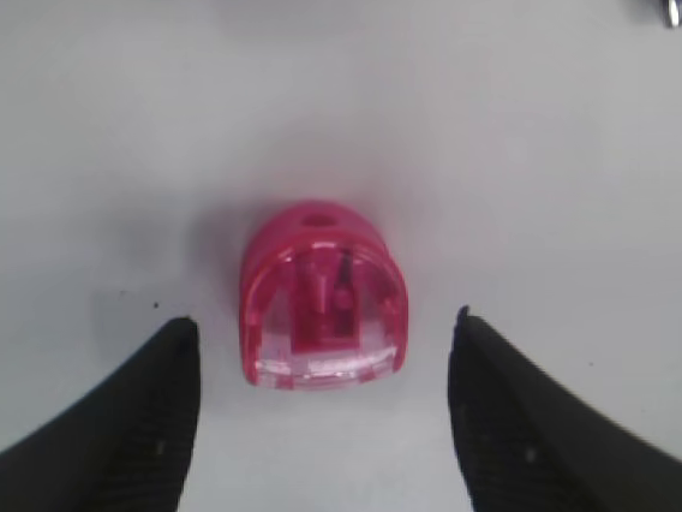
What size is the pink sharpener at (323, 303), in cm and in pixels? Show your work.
Physical size ≈ 4.0 cm
Edges: (323, 201), (323, 386)
Apparent size = 386 - 201 = 185 px
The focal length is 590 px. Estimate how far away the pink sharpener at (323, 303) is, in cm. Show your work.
Depth = focal length · physical size / apparent size = 590 · 4.0 / 185 = 12.8 cm
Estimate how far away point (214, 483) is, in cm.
15.6
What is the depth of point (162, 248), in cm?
13.1
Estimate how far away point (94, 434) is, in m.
0.077
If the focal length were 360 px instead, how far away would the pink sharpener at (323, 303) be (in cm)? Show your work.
Depth = focal length · physical size / apparent size = 360 · 4.0 / 185 = 7.8 cm
